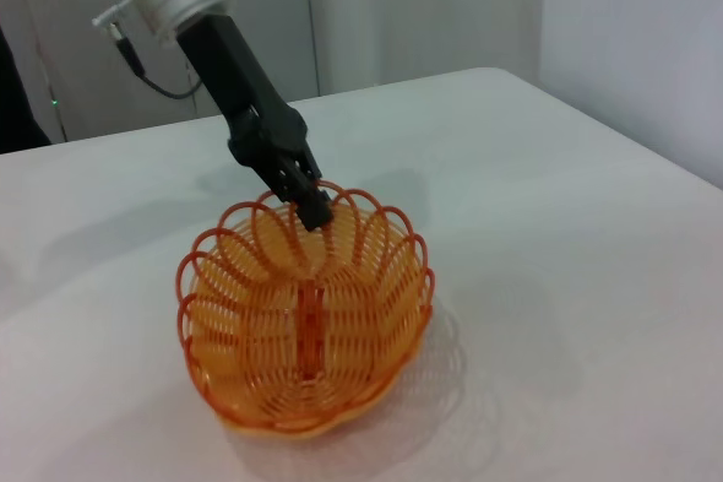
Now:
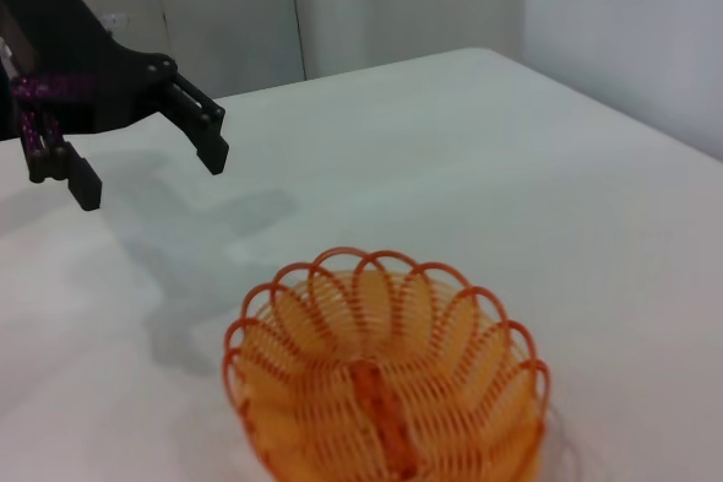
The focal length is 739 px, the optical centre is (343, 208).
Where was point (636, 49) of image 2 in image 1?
[657, 77]
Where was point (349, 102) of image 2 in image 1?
[358, 128]
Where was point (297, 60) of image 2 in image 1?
[311, 78]
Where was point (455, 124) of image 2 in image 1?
[466, 153]
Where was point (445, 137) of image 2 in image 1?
[456, 167]
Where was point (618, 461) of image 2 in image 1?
out of view
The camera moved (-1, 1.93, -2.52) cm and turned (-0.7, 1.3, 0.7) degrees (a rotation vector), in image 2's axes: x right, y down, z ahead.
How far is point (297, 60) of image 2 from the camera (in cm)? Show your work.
Match in image 1: (311, 78)
Lens distortion: small
With the camera's turn undone = (311, 78) rotated by (0.7, -1.3, -0.7) degrees = (292, 69)
Parallax in y = 69 - 60 = 9 px, too small to triangulate
Depth ≈ 189.1 cm
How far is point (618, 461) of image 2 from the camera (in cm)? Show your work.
Match in image 1: out of view, so can't triangulate
Depth ≈ 35.1 cm
